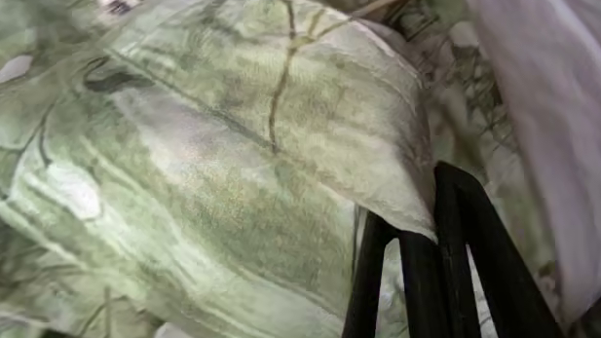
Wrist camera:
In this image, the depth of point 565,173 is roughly fifty-one centimetres.
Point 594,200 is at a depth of fifty-three centimetres.
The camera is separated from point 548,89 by fifty-two centimetres.
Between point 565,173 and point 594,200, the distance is four centimetres.
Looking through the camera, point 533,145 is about fifty centimetres away.
